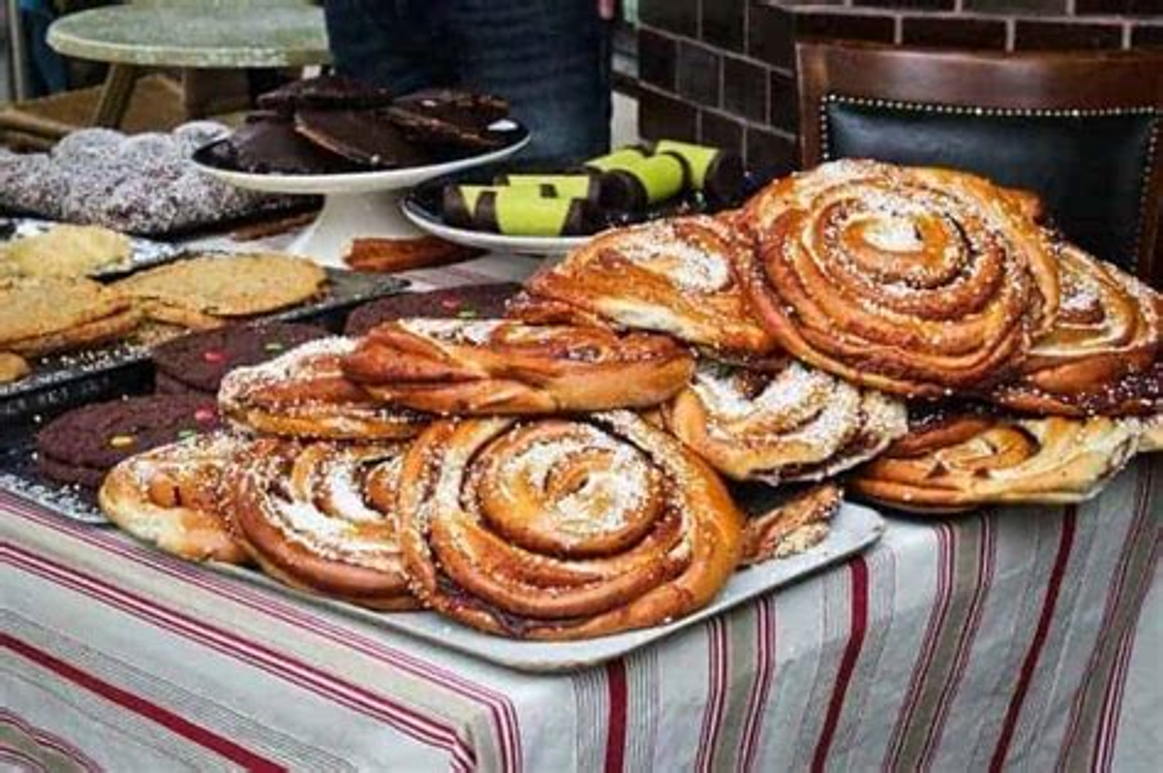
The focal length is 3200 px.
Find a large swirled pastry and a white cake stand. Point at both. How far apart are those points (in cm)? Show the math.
Large swirled pastry: at (514, 366), depth ≈ 197.8 cm
White cake stand: at (356, 199), depth ≈ 277.2 cm
Offset in the image plane ≈ 21.4 cm
Depth offset = 277.2 - 197.8 = 79.4 cm
Distance = sqrt(offset in the image plane^2 + depth offset^2) = sqrt(21.4^2 + 79.4^2) = 82.2 cm
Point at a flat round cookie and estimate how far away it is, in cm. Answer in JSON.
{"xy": [229, 283], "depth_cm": 253.9}
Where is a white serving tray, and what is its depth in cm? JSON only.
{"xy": [607, 646], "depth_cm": 187.0}
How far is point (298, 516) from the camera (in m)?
1.954
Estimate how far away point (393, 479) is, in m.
1.989
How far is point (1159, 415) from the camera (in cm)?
214.9
